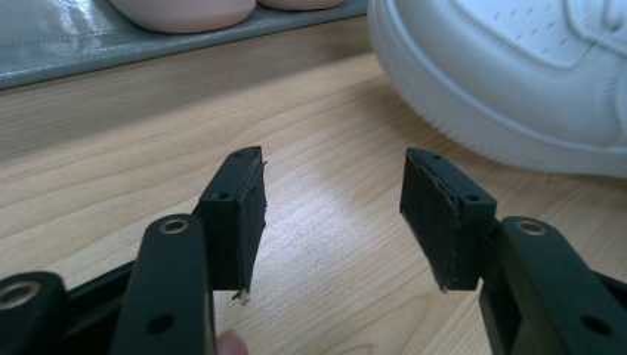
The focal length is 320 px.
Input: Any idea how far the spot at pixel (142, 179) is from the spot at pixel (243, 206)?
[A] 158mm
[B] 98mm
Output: B
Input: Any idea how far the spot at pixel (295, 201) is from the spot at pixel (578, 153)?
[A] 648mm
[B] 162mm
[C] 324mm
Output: B
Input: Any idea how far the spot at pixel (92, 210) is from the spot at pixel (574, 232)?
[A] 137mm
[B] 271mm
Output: B
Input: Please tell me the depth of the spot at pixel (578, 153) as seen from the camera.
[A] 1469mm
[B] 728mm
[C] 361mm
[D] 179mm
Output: D
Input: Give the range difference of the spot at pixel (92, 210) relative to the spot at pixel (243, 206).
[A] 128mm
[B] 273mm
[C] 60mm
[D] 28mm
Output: C
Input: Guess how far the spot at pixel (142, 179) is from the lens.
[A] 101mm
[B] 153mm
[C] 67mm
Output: B
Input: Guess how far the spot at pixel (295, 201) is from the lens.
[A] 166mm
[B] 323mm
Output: A
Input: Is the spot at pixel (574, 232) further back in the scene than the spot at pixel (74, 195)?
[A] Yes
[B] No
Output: A
